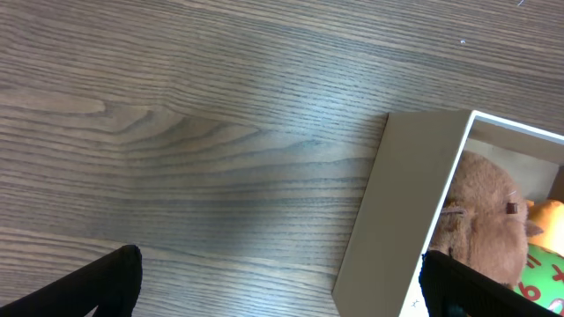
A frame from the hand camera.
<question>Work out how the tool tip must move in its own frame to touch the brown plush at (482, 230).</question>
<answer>11.9 cm to the right / 4.0 cm down / 6.2 cm forward</answer>
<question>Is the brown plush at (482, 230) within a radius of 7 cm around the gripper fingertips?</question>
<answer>no</answer>
